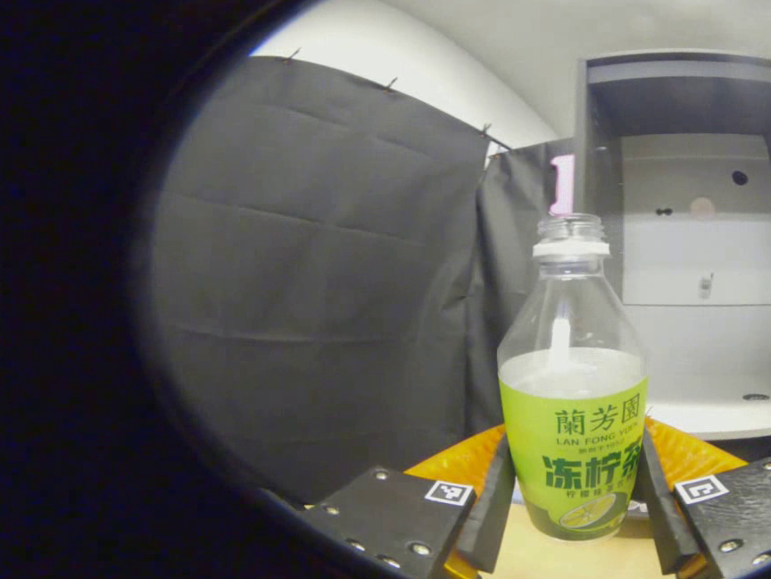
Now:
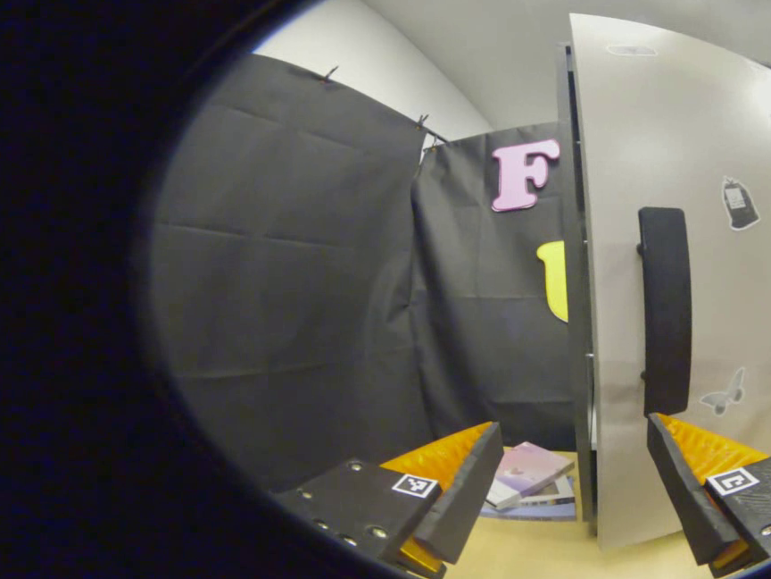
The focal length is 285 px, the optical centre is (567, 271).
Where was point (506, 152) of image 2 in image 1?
[562, 160]
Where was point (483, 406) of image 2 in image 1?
hidden
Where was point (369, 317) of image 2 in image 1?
[426, 304]
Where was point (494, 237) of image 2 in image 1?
hidden
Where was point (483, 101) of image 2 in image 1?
[549, 113]
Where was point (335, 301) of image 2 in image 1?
[396, 286]
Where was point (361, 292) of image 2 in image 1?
[422, 281]
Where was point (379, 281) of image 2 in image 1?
[440, 273]
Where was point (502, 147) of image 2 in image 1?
[559, 156]
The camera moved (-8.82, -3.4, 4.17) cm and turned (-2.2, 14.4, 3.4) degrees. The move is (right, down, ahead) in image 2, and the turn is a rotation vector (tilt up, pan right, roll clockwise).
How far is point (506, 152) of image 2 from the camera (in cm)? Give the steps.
Same point in image 1: (562, 160)
Lens distortion: too large to triangulate
Depth by eye ≈ 119.1 cm
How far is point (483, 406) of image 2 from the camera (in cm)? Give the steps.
Same point in image 1: hidden, so can't triangulate
Depth by eye ≈ 92.3 cm
